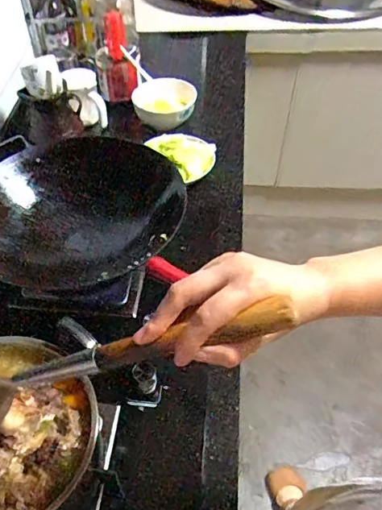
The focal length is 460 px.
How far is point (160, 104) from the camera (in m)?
1.11
